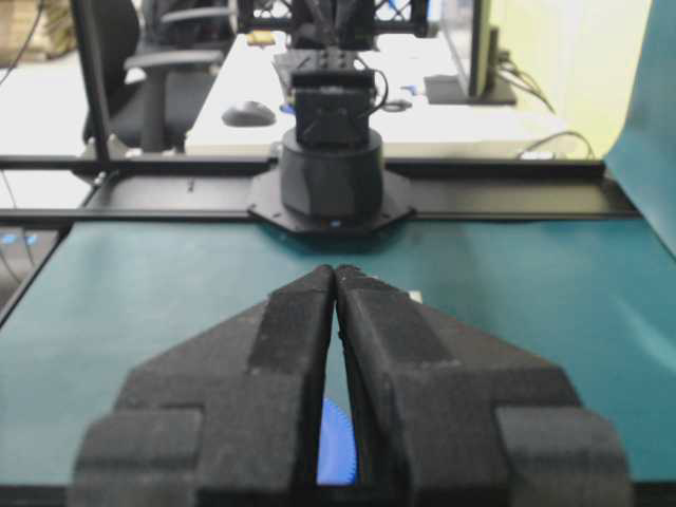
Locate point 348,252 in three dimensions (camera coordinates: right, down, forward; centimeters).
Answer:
(1.5, -1.1, 72.9)

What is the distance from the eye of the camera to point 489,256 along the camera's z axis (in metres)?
0.729

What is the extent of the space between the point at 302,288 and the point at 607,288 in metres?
0.611

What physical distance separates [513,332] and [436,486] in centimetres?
55.7

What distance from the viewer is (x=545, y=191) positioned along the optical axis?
0.860 metres

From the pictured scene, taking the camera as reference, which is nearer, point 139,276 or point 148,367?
point 148,367

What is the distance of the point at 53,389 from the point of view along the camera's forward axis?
1.797ft

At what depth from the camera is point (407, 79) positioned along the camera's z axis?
1.298 m

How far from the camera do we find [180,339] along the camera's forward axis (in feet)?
1.964

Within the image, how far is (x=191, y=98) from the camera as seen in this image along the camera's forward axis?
1722mm

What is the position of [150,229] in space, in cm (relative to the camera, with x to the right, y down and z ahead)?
(-20.6, -3.8, 77.0)

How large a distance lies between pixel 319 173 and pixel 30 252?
1.019 feet

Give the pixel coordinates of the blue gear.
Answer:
[336, 449]

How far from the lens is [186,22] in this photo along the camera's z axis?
2.011 meters

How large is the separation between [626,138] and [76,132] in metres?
2.287

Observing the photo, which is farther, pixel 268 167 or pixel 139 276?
pixel 268 167

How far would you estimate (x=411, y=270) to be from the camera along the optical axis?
701mm

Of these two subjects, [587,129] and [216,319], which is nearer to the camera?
[216,319]
